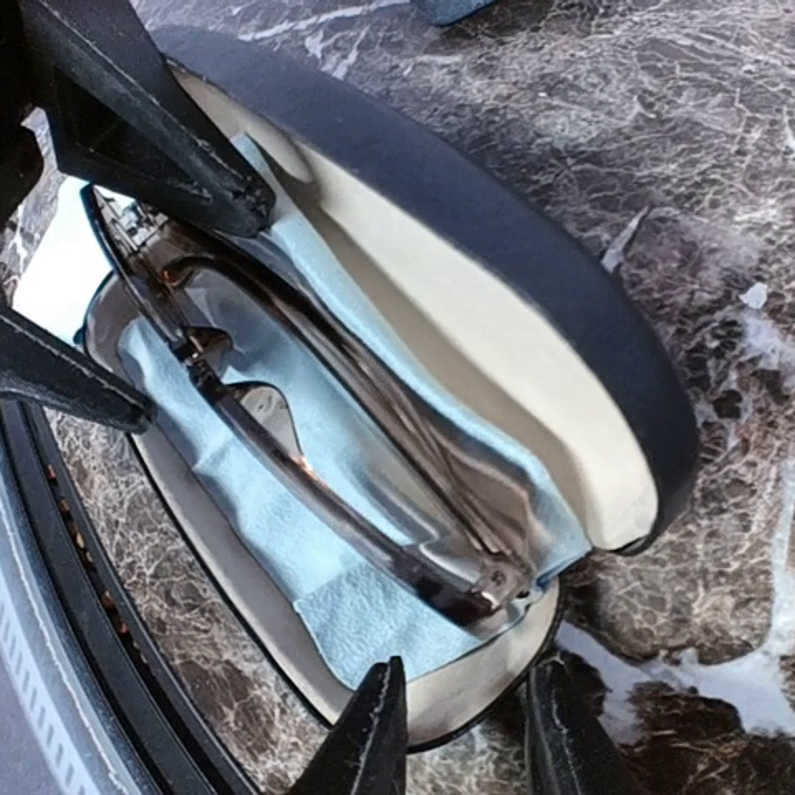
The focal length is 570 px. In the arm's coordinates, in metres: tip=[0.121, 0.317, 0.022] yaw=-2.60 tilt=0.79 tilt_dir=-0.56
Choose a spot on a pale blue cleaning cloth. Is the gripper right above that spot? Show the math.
Pale blue cleaning cloth: at (360, 616)
Going straight down, the gripper lands at: (478, 680)
Error right in the picture: about -0.026 m
Error up in the picture: about 0.011 m
Picture right, in the arm's axes = (cos(yaw), sin(yaw)) = (cos(-2.60), sin(-2.60)) = (-0.857, -0.516)
Picture up, in the arm's axes = (-sin(yaw), cos(yaw)) = (0.516, -0.857)
Move = error right * picture right + error up * picture up = -0.026 * (-0.857, -0.516) + 0.011 * (0.516, -0.857) = (0.028, 0.004) m
Target = tip + move = (0.121, 0.317) + (0.028, 0.004) = (0.149, 0.321) m
Length of the move = sqrt(0.028^2 + 0.004^2) = 0.028 m
Lined up (within 0.02 m)? 0.028 >= 0.02, so no
